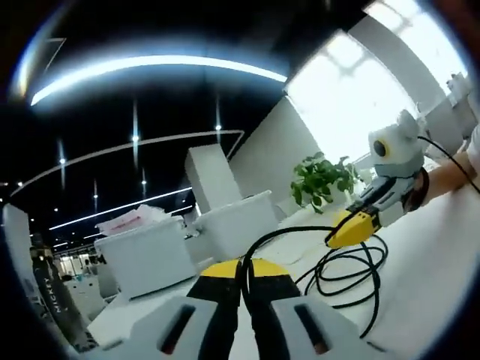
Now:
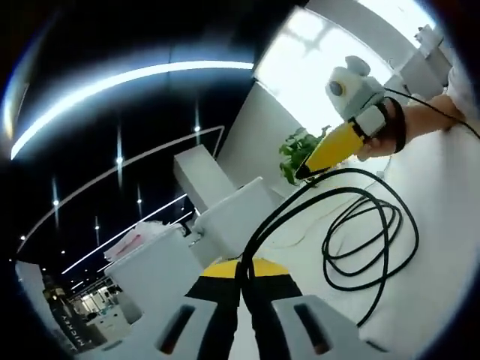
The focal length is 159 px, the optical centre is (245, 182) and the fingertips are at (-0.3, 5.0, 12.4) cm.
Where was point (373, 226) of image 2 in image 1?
[358, 263]
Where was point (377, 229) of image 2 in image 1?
[362, 266]
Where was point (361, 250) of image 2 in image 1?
[343, 279]
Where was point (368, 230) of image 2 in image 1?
[353, 266]
